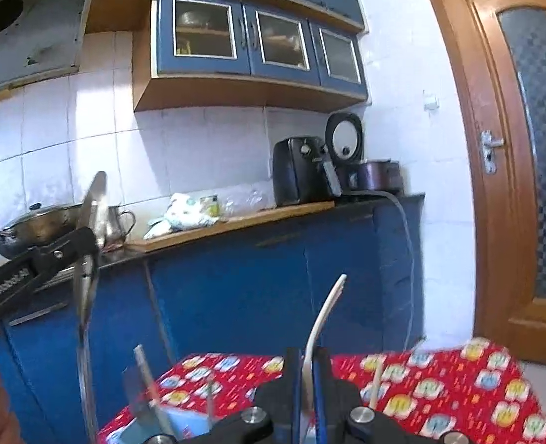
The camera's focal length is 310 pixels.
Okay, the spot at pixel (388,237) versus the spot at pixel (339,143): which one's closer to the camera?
The spot at pixel (388,237).
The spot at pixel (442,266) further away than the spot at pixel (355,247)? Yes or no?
Yes.
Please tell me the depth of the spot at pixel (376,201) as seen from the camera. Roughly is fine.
45 inches.
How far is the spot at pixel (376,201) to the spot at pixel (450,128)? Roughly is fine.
21 inches.
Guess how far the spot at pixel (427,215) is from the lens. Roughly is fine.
53 inches.
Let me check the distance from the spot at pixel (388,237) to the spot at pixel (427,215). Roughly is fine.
13 inches.
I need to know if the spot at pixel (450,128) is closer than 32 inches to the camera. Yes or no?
No.
